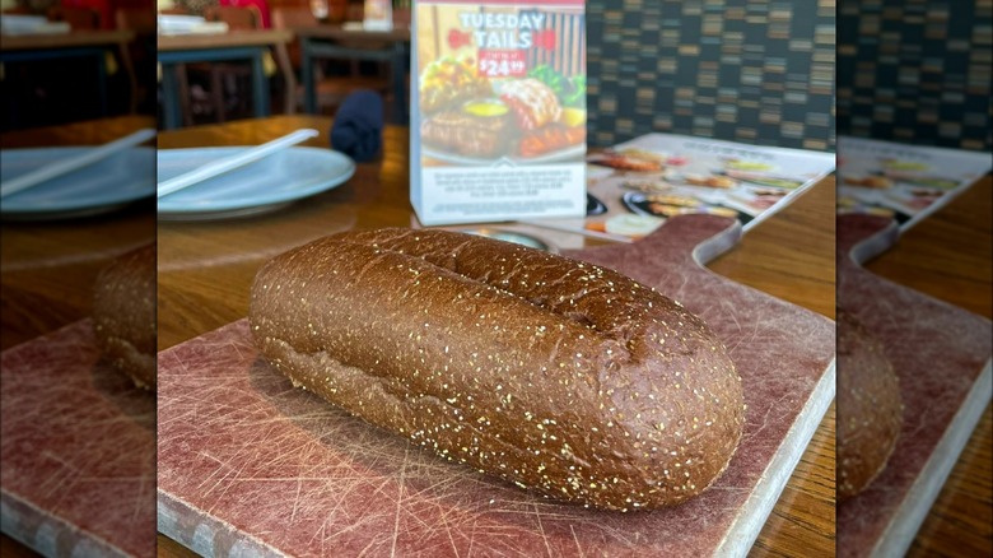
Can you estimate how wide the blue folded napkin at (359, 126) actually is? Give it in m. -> 0.043 m
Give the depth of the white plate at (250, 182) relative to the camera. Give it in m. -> 1.001 m
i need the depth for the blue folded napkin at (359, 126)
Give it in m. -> 1.151 m
